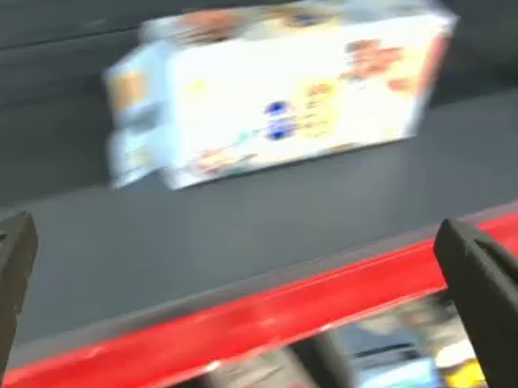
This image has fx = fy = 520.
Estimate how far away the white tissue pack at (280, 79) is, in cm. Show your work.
True span ≈ 10.9 cm
Opposite edges: (271, 5), (291, 162)
Apparent span = √((291 − 271)² + (162 − 5)²) = 158 px
Distance = focal length × true span ÷ apparent span = 520 × 10.9 ÷ 158 = 35.9 cm
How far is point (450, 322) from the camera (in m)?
0.71
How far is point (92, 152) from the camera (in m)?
0.43
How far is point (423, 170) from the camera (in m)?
0.39
